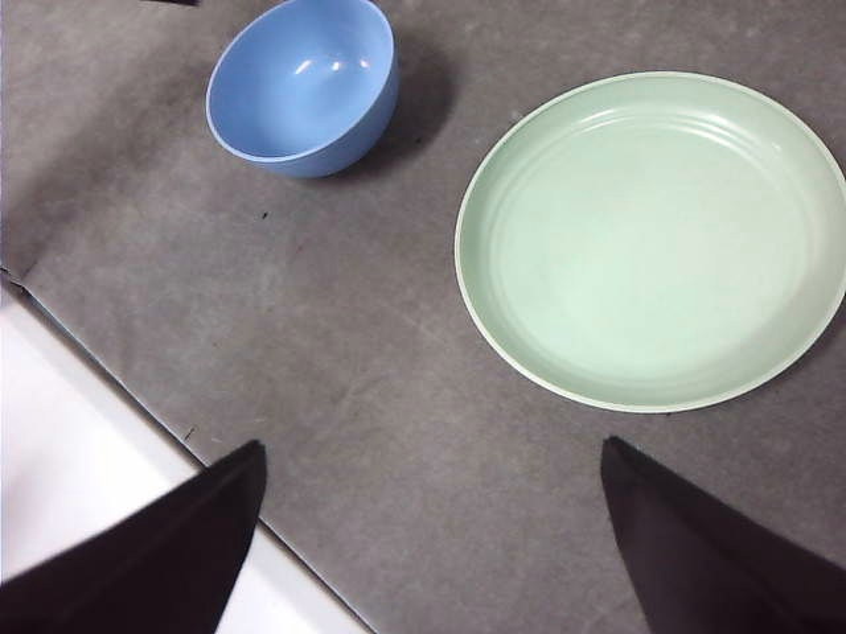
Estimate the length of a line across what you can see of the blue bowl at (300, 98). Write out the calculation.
Real span: about 13.3 cm
Edge pixels: (208, 88), (397, 88)
Span in pixels = 397 - 208 = 189 px
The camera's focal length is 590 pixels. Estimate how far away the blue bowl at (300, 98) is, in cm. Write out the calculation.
Distance = focal length * real span / span in pixels = 590 * 13.3 / 189 = 41.5 cm
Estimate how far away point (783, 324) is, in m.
0.295
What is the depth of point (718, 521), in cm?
8.7
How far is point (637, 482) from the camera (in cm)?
10.3
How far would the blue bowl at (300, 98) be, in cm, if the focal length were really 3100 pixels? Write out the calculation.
Distance = focal length * real span / span in pixels = 3100 * 13.3 / 189 = 218.1 cm
